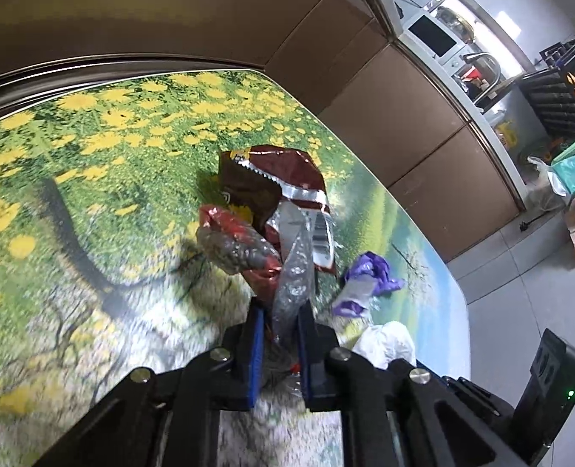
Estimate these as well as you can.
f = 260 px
### Pixel <390, 340> and pixel <387, 140>: how much farther off is the second one (centimeters)? Digits only.
80.0

### what is distance of pixel <188, 51> to the camera
In centimeters, please. Digits only.
31.6

### Depth to pixel <189, 352>, please. In centimeters, please. Digits only.
11.3

### How far away from the viewer does pixel <351, 86> sit (centimeters)? Digits only.
95.2

